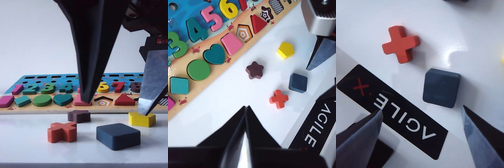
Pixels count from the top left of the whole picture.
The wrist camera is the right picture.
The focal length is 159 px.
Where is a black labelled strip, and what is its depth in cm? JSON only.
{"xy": [392, 112], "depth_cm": 23.5}
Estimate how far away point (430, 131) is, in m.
0.23
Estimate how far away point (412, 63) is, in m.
0.16
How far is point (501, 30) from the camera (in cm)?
12.8
